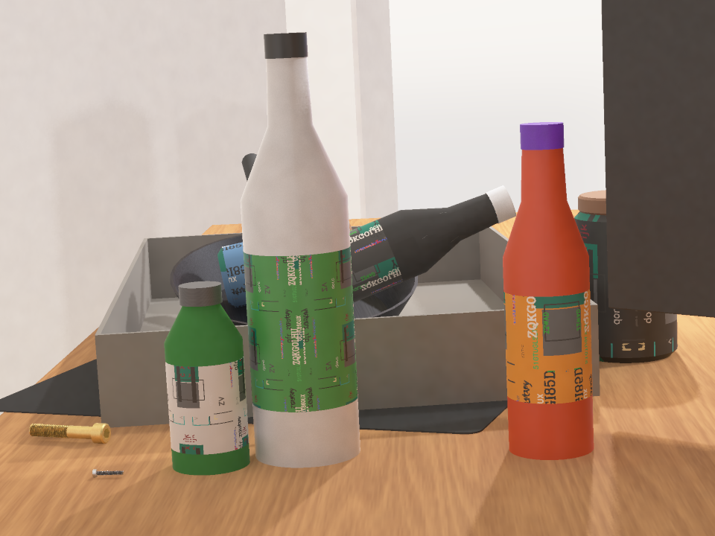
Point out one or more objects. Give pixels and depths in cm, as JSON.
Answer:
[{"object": "bolt", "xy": [106, 473], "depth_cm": 105.9}]

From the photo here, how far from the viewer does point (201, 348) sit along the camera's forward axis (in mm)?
1039

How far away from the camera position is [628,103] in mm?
1151

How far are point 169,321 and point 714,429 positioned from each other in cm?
70.3

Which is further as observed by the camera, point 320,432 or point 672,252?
point 672,252

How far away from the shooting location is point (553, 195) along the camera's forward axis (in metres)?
1.036

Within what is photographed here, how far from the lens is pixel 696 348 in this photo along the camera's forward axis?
54.47 inches

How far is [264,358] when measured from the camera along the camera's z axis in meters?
1.058

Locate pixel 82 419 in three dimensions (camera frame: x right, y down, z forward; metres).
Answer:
(-0.223, 0.123, 1.230)

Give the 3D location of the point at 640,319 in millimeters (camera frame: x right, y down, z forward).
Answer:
(247, 45, 1326)

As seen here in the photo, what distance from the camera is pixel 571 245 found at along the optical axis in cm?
103.5

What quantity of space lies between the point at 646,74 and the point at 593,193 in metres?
0.240

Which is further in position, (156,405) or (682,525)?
(156,405)

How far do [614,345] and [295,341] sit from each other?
39.4cm

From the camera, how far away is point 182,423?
1053 mm

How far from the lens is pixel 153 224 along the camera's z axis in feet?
16.308

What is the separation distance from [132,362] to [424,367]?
0.232 m
